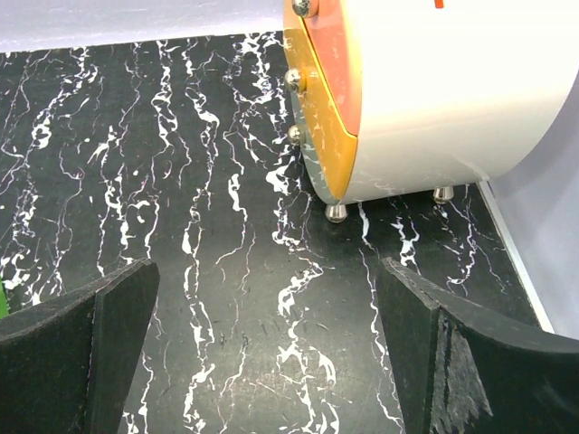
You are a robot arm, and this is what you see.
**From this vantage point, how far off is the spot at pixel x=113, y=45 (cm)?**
59.9 cm.

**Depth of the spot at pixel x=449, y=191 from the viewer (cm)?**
44.0 cm.

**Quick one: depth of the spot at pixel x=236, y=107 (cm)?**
53.4 cm.

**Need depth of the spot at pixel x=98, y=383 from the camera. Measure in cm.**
10.0 cm.

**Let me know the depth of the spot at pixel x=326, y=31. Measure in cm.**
28.7 cm.

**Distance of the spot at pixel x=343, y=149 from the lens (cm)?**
29.4 cm.

